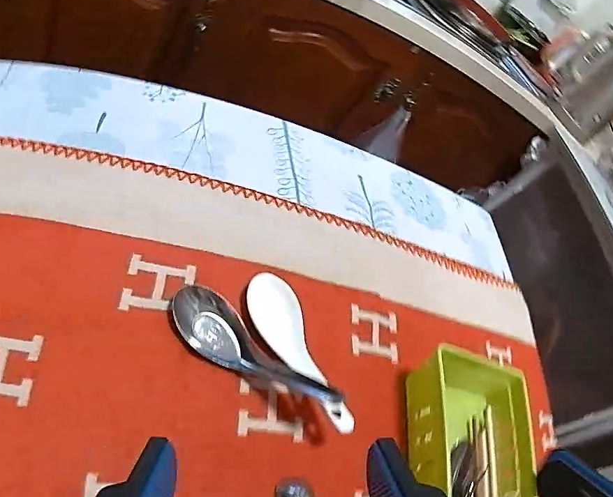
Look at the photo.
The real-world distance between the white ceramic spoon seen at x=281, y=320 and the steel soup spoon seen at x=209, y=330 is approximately 5.3 cm.
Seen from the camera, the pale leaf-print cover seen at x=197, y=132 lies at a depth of 39.6 cm.
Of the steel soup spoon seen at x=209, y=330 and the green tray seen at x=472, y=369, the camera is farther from the green tray.
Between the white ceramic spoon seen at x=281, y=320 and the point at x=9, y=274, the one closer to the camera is the point at x=9, y=274.
